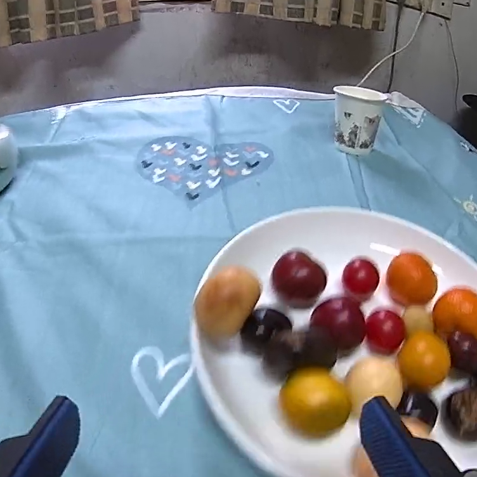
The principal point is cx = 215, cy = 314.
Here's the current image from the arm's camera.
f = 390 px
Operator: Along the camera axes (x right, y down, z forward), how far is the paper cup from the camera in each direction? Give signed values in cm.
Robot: (17.4, -23.2, 42.5)
